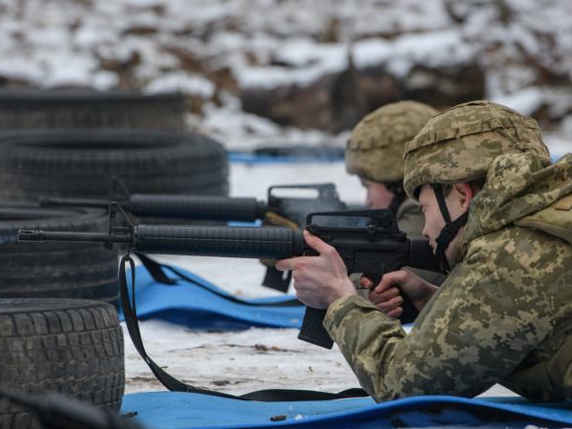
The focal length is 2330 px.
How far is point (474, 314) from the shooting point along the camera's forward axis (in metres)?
5.97

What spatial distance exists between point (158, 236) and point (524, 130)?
1441mm

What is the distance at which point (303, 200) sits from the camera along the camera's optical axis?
38.0 feet

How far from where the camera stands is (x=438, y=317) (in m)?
6.08

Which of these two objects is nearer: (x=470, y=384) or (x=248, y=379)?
(x=470, y=384)

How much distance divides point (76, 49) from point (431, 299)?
81.8 ft

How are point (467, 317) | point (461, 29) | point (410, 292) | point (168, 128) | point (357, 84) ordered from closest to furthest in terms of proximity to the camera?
1. point (467, 317)
2. point (410, 292)
3. point (168, 128)
4. point (357, 84)
5. point (461, 29)

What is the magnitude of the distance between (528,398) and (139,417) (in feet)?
3.69

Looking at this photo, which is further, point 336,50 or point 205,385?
point 336,50

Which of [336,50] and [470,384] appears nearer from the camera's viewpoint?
[470,384]

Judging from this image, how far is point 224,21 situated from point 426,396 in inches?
1134

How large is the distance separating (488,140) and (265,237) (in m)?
1.24

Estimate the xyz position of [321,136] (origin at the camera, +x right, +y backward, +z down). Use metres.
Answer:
(0.42, -27.29, -0.91)

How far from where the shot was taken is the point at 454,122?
6.40 m

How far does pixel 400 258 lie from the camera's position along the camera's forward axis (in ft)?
23.5

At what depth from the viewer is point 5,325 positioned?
6115 mm

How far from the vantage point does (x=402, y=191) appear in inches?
407

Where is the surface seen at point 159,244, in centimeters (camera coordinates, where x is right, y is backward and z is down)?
(-40, -739, 10)

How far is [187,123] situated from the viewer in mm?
28283

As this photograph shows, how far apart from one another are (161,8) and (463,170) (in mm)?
28831

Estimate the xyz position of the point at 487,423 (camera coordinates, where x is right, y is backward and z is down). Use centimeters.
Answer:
(54, -624, 56)

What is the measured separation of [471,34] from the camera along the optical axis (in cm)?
3410

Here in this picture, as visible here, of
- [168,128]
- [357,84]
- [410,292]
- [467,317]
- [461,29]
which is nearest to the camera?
[467,317]
